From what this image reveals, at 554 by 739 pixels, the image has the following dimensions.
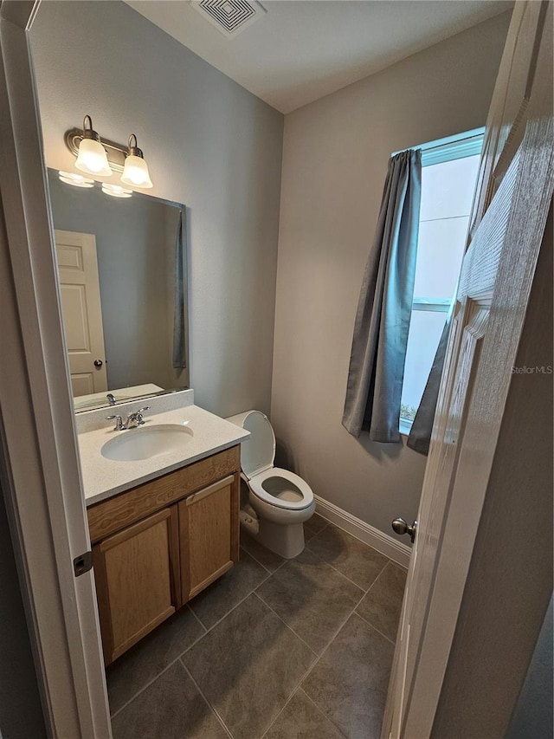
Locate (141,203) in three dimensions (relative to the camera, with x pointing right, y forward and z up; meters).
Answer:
(-0.65, 1.46, 0.80)

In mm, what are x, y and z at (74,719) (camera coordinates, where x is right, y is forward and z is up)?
(-458, 683, -790)

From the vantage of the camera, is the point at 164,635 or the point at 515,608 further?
the point at 164,635

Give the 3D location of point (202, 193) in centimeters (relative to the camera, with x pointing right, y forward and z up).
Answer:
(-40, 164, 96)

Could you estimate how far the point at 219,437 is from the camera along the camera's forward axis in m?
1.43

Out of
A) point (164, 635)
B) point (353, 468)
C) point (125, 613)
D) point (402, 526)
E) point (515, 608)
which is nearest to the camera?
point (515, 608)

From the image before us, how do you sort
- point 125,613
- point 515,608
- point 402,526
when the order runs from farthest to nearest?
point 125,613 → point 402,526 → point 515,608

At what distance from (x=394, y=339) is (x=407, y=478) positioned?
0.80 metres

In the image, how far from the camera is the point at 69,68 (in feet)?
3.80

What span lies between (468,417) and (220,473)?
49.0 inches

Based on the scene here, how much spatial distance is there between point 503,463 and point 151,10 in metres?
2.00

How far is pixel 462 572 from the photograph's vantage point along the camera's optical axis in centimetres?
29

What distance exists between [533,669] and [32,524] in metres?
0.71

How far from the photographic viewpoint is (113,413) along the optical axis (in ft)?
4.92

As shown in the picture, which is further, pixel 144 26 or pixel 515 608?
pixel 144 26

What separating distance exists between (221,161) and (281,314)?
3.20 feet

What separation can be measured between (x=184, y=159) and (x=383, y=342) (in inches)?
55.0

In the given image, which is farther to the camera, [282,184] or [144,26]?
[282,184]

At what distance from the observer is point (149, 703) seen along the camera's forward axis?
115 cm

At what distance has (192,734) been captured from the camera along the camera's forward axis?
42.1 inches

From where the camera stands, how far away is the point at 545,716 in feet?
0.73

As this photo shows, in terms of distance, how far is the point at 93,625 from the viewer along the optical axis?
70cm

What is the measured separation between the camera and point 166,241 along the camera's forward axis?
5.16ft
